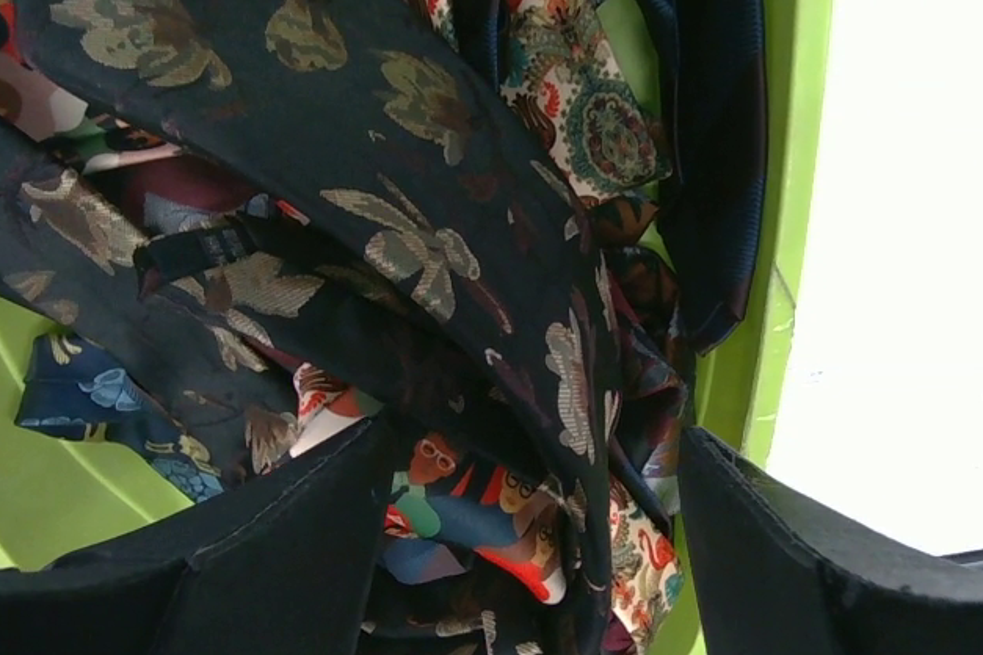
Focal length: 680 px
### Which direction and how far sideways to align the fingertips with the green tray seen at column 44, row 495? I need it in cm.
left by 19.4cm

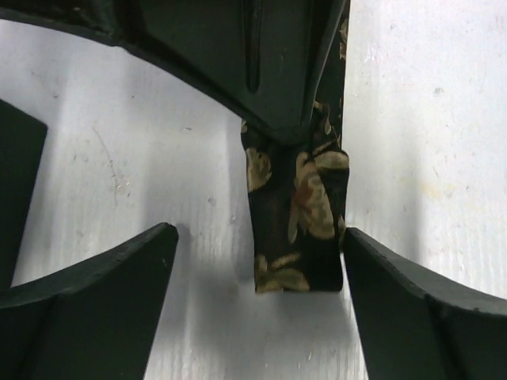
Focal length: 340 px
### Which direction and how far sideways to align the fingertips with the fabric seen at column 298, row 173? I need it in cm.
right by 1.6cm

